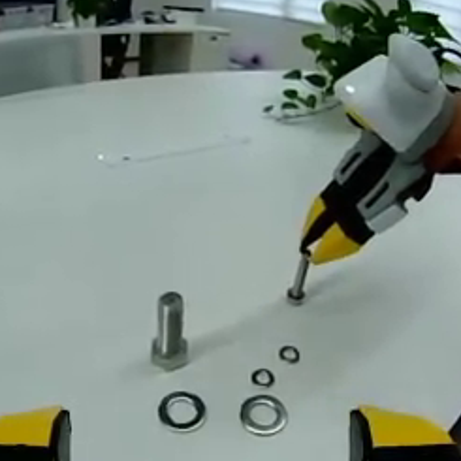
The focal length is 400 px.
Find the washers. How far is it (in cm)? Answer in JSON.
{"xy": [183, 413], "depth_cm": 28.3}
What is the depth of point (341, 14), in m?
0.882
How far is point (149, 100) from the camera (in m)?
0.976
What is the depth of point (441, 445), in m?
0.076
